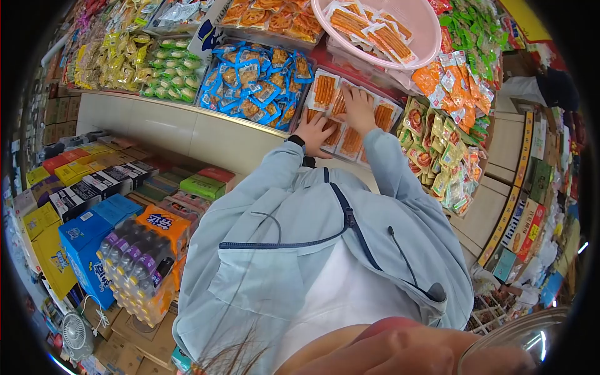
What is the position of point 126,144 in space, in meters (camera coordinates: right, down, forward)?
(-1.550, -0.428, 1.184)

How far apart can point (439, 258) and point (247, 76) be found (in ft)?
1.84

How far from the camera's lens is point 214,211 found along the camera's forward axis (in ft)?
0.84

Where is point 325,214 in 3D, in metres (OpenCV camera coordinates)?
(0.034, 0.028, 0.240)

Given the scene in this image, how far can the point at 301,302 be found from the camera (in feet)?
0.50

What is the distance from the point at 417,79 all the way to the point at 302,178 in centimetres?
41.9

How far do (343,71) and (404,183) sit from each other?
389 mm

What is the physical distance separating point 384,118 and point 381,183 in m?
0.25

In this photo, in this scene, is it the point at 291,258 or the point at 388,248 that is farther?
the point at 388,248

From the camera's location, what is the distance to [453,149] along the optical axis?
1.543ft

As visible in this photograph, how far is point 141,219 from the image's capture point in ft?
1.97

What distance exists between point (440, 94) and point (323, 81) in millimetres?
353

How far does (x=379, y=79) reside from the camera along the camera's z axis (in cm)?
46.8

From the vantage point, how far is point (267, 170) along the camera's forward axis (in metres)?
0.40

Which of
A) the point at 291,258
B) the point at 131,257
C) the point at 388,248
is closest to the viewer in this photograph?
the point at 291,258

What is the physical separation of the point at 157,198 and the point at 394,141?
41.57 inches

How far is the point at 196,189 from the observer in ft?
3.32

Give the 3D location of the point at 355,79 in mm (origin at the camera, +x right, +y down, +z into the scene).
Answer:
(177, -348, 503)

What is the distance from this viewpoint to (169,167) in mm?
1168

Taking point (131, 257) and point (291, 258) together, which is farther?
point (131, 257)

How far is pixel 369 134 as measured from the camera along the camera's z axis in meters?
0.45

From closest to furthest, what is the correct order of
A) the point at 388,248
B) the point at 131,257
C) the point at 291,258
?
the point at 291,258 → the point at 388,248 → the point at 131,257
